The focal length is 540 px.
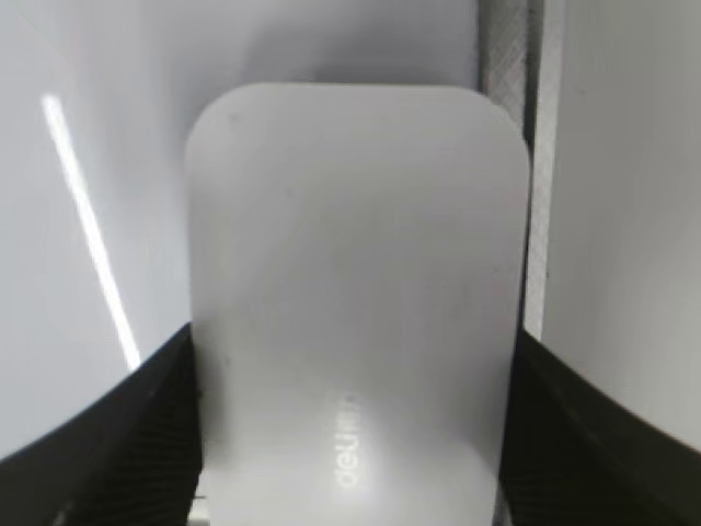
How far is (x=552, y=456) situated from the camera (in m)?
0.08

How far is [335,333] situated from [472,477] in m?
0.04

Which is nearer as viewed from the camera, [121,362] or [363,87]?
[363,87]

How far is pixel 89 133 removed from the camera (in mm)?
155

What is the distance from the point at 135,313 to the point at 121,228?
31mm

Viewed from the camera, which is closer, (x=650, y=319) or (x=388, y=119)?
(x=388, y=119)

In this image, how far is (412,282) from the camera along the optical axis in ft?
0.32

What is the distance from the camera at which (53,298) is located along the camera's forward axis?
17.9cm

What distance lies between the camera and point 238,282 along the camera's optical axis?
0.10 metres

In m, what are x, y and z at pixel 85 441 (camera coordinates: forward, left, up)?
(0.075, 0.037, -0.027)

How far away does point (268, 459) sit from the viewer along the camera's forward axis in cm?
10.8

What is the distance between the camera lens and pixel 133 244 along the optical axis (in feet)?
0.55

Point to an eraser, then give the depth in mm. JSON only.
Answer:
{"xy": [351, 252], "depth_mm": 97}

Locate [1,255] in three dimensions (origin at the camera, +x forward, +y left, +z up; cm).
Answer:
(17.4, 11.3, -0.4)

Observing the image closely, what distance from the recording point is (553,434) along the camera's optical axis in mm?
82

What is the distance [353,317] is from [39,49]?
0.383 feet

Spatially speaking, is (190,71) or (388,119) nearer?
(388,119)
